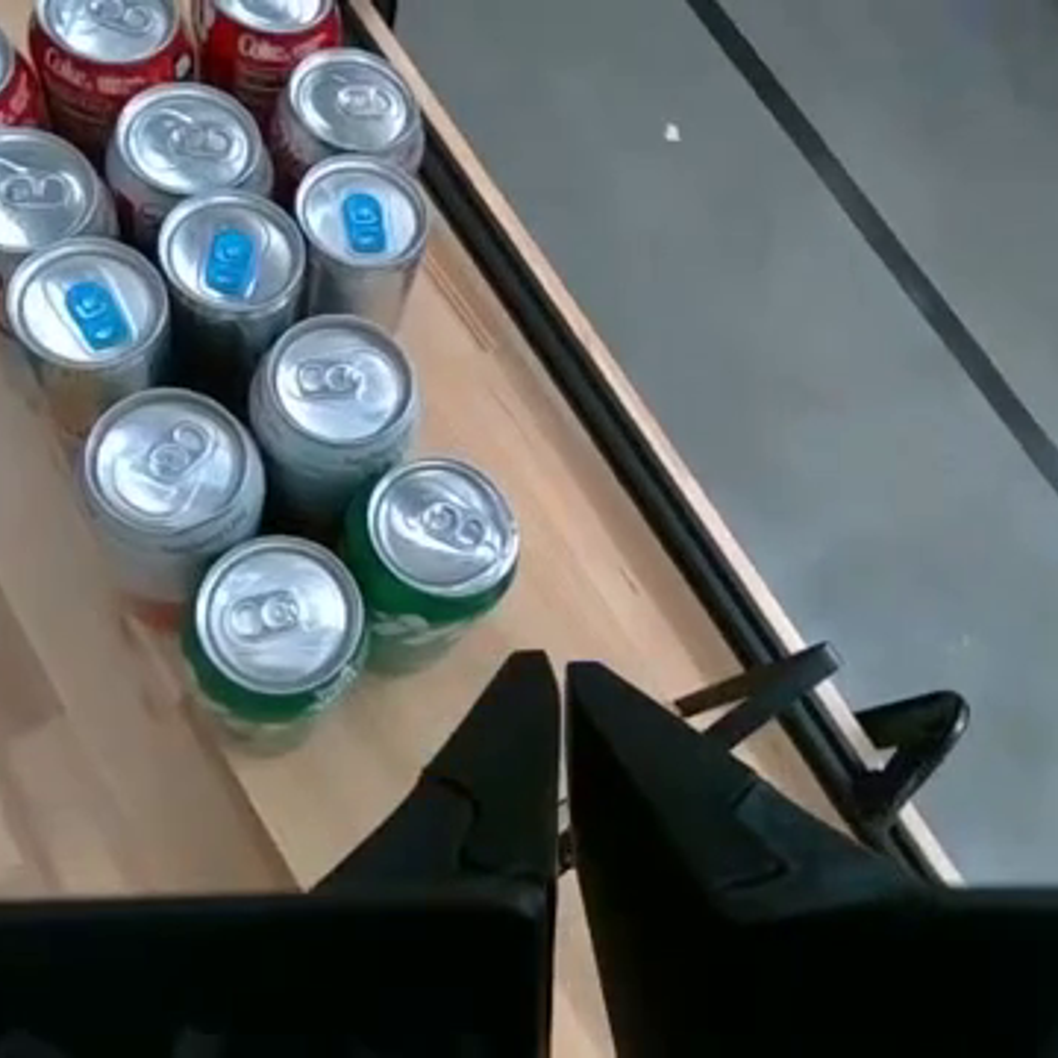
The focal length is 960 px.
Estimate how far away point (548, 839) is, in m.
0.066
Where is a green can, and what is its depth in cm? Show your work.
Pixel: (430, 533)
Edges: (411, 462), (454, 639)
Size in pixels = sqrt((454 - 411)^2 + (639 - 462)^2) = 182 px
True size ≈ 6.7 cm
Distance = focal length * true size / size in pixels = 960 * 6.7 / 182 = 35.3 cm
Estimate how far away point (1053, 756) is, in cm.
159.5
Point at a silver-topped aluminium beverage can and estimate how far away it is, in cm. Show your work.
Pixel: (360, 195)
Edges: (340, 312), (373, 160)
Size in pixels = sqrt((373 - 340)^2 + (312 - 160)^2) = 156 px
True size ≈ 6.2 cm
Distance = focal length * true size / size in pixels = 960 * 6.2 / 156 = 38.2 cm
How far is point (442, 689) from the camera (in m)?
0.450
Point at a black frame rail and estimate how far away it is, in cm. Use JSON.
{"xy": [915, 730], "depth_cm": 53.4}
